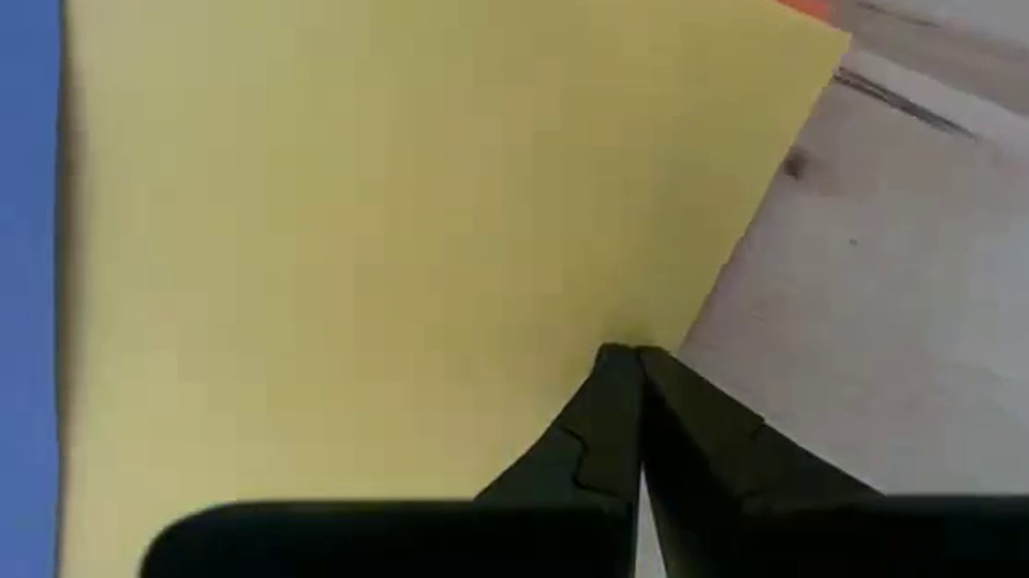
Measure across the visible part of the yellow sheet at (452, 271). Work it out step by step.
Physical size ≈ 12.5 cm
Endpoints: (69, 271), (715, 271)
Size in the image = 715 − 69 = 646 px
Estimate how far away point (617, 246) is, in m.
0.109
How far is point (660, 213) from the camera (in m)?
0.107
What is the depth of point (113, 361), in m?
0.123
